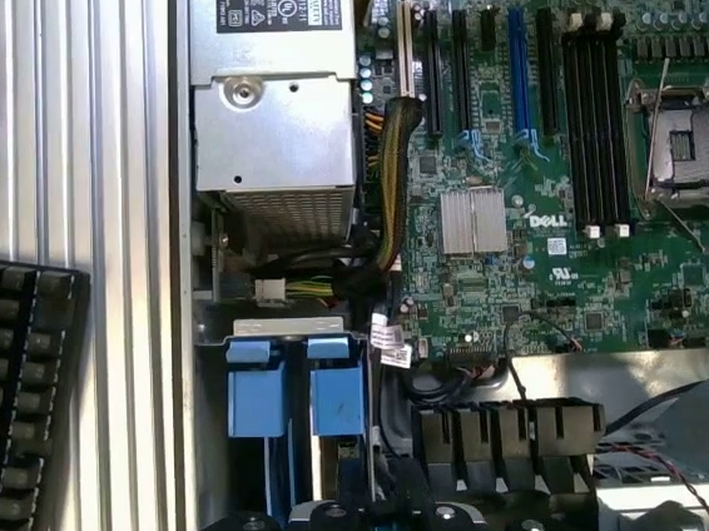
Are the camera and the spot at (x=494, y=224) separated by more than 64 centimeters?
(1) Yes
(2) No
2
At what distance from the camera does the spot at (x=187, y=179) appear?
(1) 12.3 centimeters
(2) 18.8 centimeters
2
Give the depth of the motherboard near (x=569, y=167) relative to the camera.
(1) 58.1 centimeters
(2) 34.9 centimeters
2
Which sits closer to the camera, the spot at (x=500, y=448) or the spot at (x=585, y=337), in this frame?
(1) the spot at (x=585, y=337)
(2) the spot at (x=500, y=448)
2
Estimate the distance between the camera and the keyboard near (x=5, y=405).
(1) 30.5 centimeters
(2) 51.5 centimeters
1
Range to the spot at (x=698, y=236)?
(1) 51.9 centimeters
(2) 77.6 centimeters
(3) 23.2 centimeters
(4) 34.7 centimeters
4
